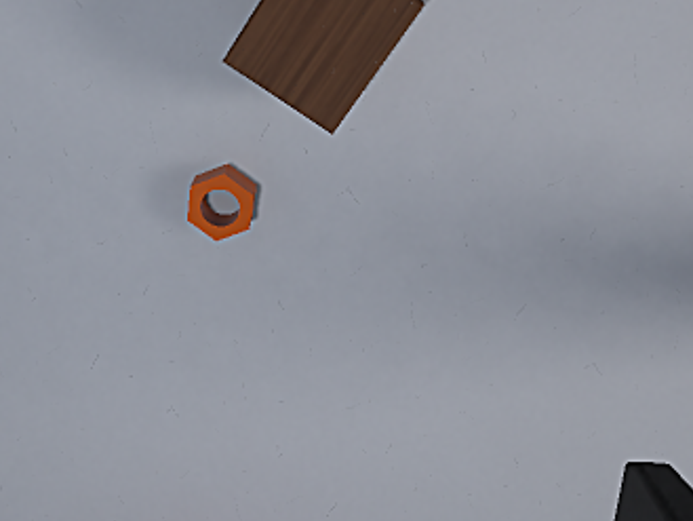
For this image, is the block near (325, 26) less than 81 cm away from the camera?
=> yes
Find the depth of pixel (304, 140). Tell me briefly.
=> Looks like 44.5 cm.
Estimate, in the real 3D scene, the distance from pixel (87, 41) to the nut near (213, 220). Tell me briefly.
=> About 10.9 cm.
